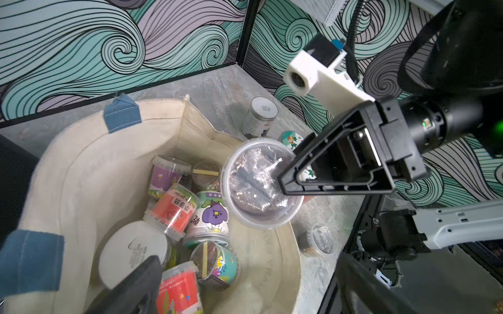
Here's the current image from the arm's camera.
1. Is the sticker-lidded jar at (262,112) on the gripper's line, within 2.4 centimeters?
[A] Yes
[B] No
[B] No
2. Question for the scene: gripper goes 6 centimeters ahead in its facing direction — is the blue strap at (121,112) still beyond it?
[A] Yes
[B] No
[A] Yes
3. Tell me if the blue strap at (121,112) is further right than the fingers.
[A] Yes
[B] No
[B] No
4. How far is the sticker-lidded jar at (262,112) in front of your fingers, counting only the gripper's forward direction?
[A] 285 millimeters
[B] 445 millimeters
[B] 445 millimeters
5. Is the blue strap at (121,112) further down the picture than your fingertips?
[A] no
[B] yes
[A] no
